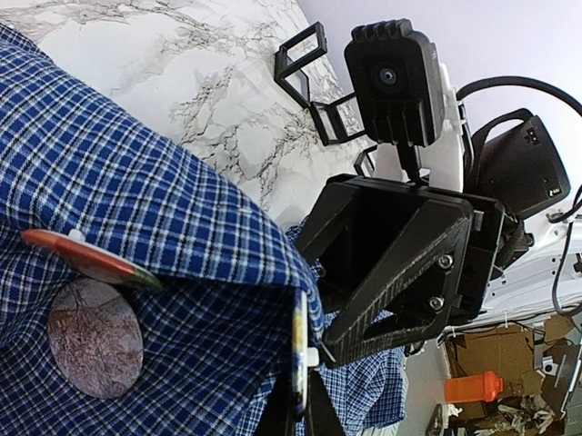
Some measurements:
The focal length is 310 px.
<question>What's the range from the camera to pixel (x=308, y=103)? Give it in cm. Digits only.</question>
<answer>41.2</answer>
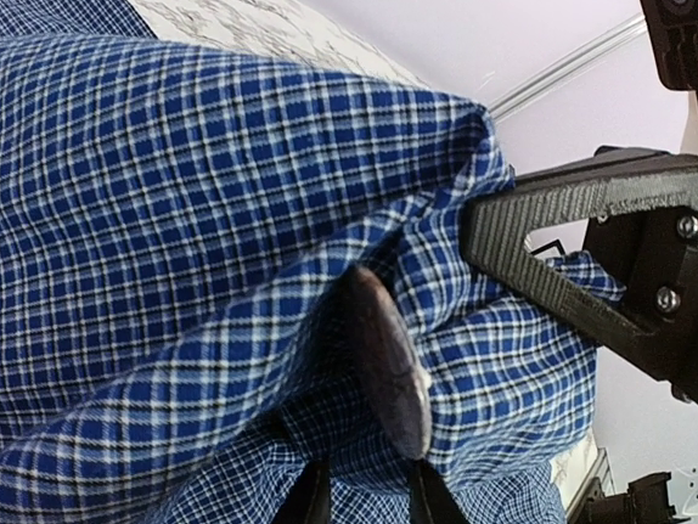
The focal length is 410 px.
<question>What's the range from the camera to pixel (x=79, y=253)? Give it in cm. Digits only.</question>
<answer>9.4</answer>
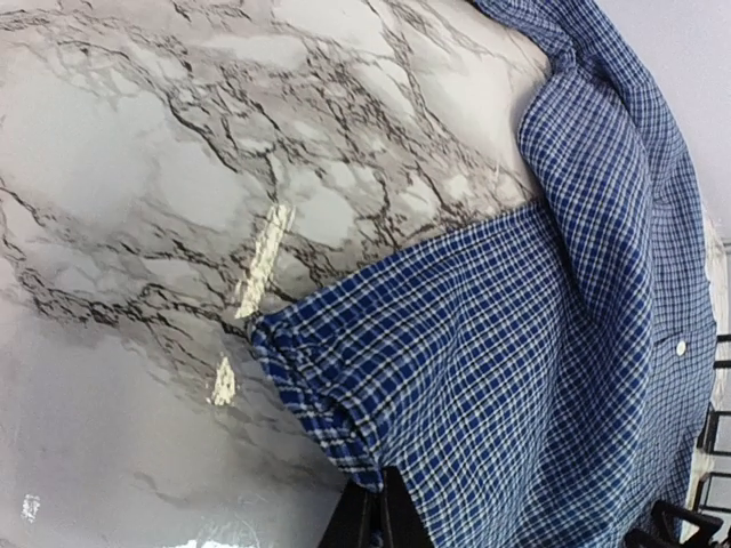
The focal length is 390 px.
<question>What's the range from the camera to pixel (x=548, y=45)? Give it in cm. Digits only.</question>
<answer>22.4</answer>
